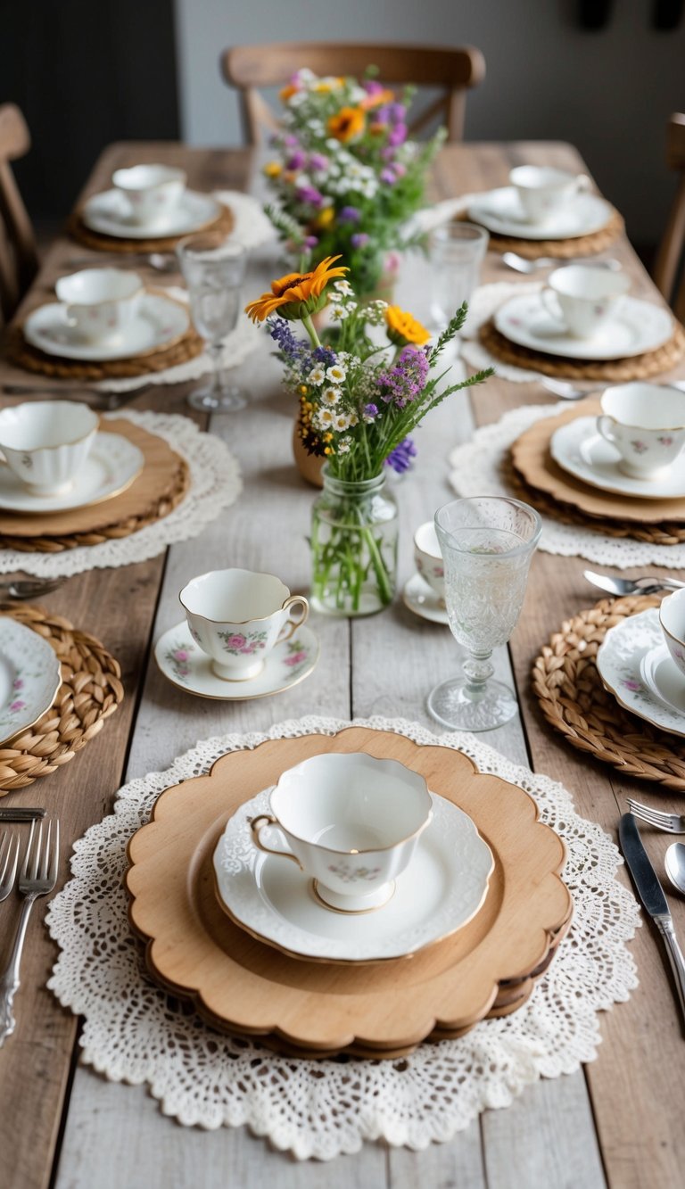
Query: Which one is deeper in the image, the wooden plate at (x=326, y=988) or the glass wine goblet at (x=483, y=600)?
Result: The glass wine goblet is farther.
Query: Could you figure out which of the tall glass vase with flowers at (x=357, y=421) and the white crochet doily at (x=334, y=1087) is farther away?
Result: the tall glass vase with flowers
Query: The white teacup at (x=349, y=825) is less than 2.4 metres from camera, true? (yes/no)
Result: Yes.
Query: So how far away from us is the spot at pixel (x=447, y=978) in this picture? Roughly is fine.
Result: Estimated at 1.11 metres.
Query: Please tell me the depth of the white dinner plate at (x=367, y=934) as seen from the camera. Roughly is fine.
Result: Depth: 1.12 metres.
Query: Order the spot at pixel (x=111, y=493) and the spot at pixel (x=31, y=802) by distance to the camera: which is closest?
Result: The spot at pixel (x=31, y=802) is closer to the camera.
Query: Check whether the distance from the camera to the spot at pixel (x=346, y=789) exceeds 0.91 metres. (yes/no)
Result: Yes.
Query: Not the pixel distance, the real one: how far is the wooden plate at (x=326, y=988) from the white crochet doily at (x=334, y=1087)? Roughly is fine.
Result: Close to 0.06 metres.
